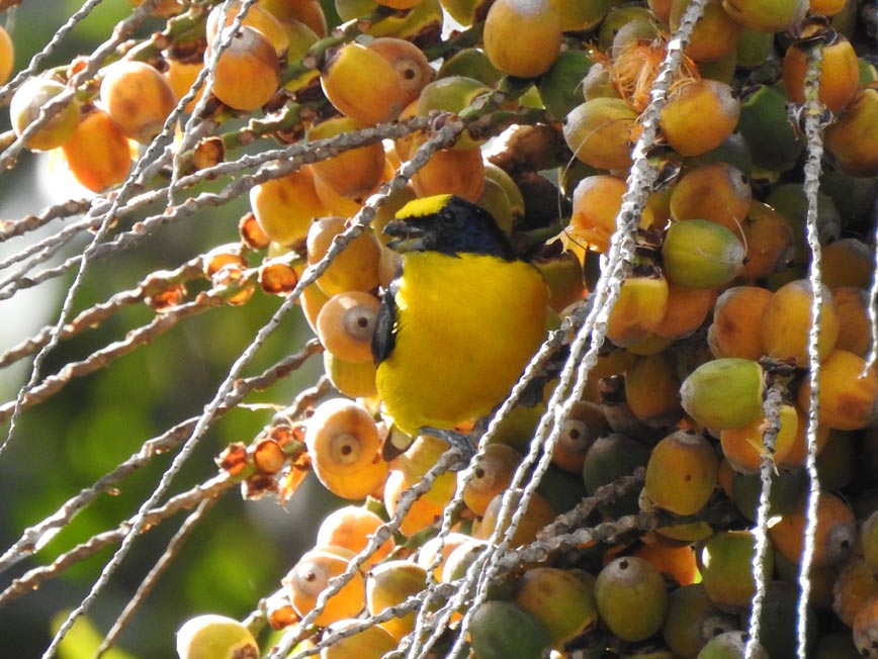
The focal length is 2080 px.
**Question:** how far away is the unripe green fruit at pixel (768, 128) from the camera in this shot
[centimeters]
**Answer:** 45.7 centimeters

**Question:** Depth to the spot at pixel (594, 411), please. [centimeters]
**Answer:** 49.3 centimeters

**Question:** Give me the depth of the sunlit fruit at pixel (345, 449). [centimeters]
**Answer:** 51.4 centimeters

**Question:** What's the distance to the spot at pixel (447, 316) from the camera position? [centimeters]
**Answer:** 65.3 centimeters

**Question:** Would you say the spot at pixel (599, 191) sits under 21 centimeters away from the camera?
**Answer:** No

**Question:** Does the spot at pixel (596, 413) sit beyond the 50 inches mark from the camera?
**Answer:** No

